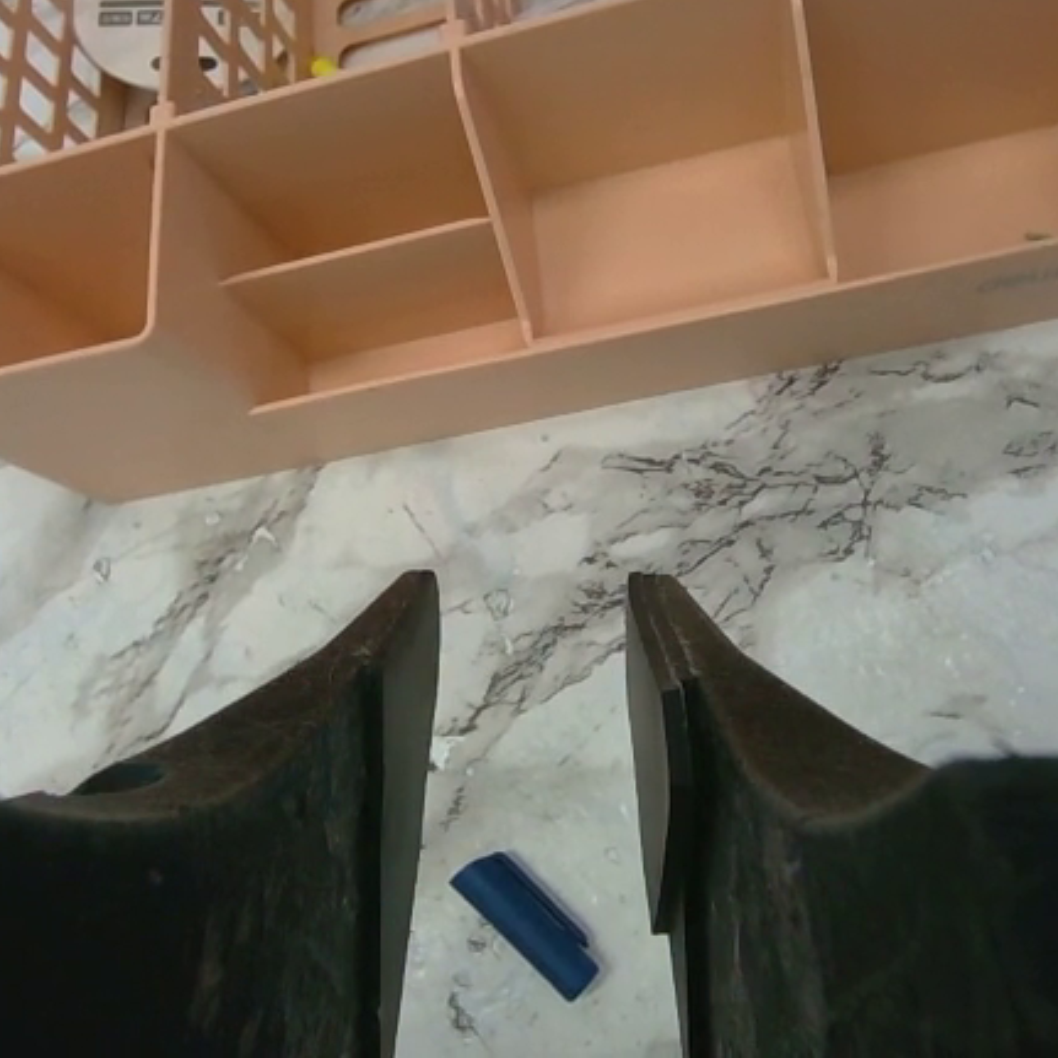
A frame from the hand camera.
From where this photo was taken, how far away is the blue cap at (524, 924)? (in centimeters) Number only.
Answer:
23.9
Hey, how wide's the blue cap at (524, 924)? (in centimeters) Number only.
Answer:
1.6
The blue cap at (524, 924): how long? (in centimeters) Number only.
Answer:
4.1
